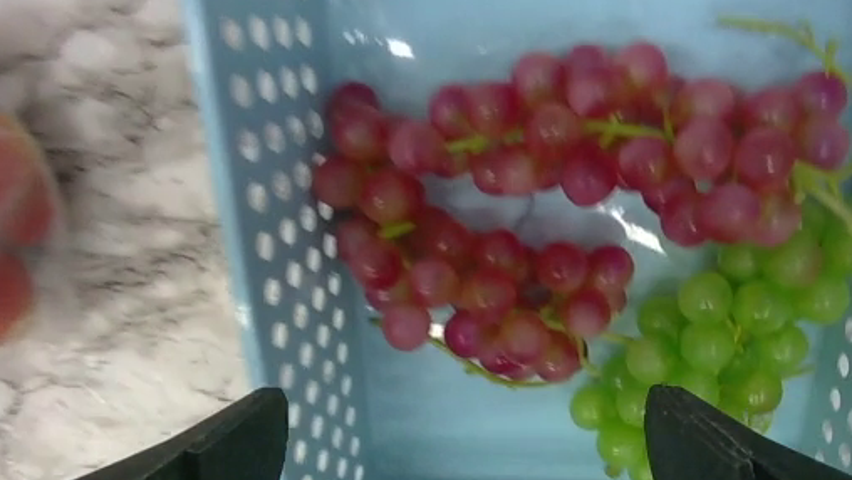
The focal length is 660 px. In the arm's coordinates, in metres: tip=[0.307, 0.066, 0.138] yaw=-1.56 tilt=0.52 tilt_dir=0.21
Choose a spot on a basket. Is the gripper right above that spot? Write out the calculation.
Basket: pixel (428, 474)
Going straight down, the gripper lands at: (499, 279)
Offset right in the image ≈ -0.037 m
Offset up in the image ≈ -0.110 m
Image right, in the arm's axes = (cos(yaw), sin(yaw)) = (cos(-1.56), sin(-1.56)) = (0.011, -1.000)
Image up, in the arm's axes = (-sin(yaw), cos(yaw)) = (1.000, 0.011)
Move = offset right · image right + offset up · image up = -0.037 · (0.011, -1.000) + (-0.110) · (1.000, 0.011) = (-0.110, 0.036) m
Target = tip + move = (0.307, 0.066) + (-0.110, 0.036) = (0.197, 0.102) m
Distance to move = √((-0.110)² + 0.036²) = 0.116 m
Lined up (within 0.02 m)? 0.116 ≥ 0.02, so no
